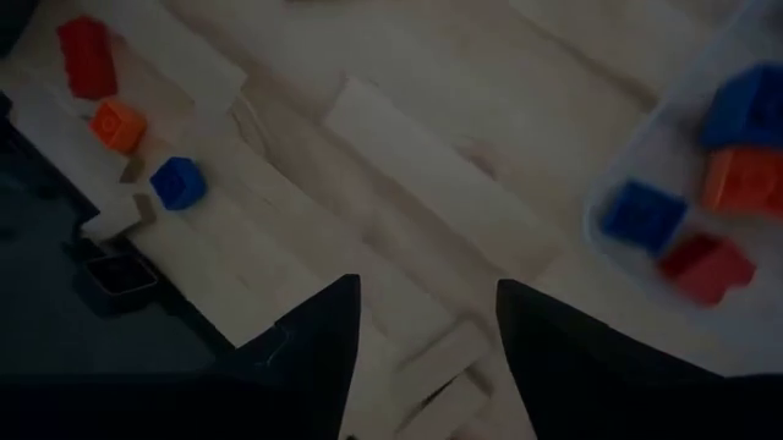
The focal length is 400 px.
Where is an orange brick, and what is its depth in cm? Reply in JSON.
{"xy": [118, 124], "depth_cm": 33.5}
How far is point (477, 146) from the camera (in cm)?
26.4
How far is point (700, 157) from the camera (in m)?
0.226
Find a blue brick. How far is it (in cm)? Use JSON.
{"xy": [645, 214], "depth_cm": 21.4}
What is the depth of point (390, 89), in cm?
28.0
